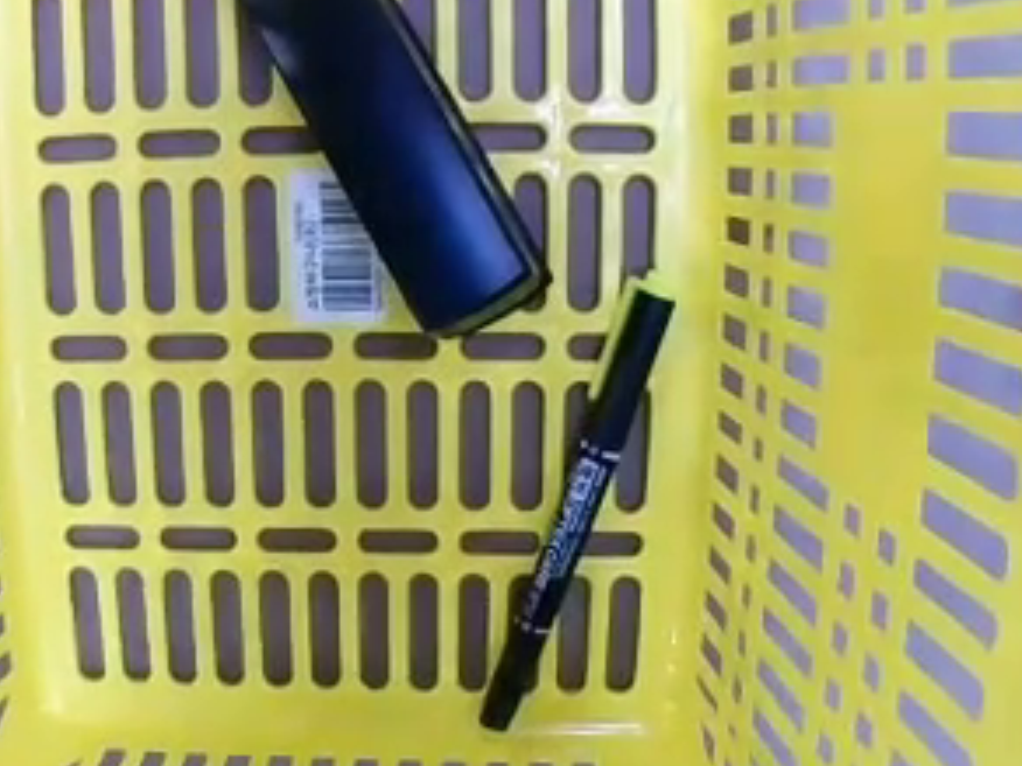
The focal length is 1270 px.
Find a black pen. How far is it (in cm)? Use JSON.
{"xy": [628, 355], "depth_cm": 30.7}
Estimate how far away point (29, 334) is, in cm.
33.2
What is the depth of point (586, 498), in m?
0.316
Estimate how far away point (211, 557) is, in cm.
34.6
